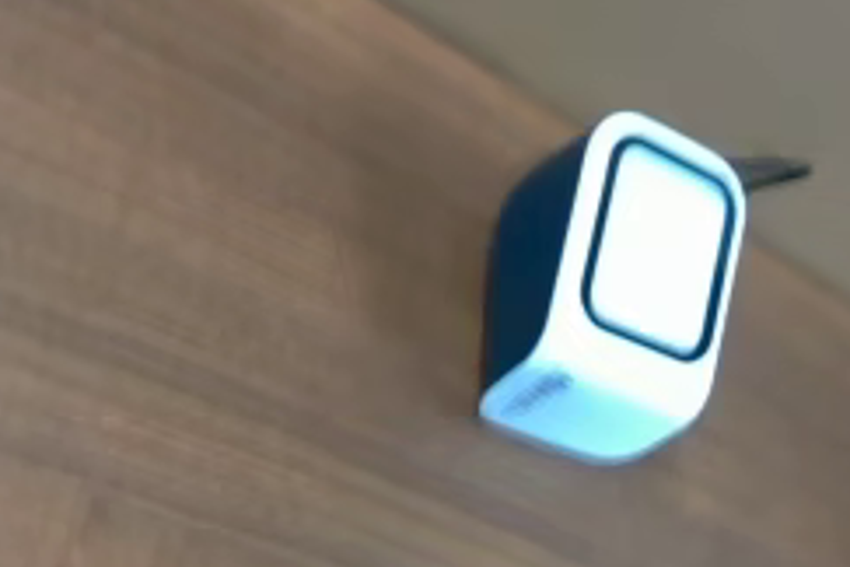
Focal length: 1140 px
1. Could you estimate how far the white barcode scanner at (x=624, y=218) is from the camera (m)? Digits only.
0.455
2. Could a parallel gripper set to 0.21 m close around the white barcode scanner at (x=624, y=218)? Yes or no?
yes
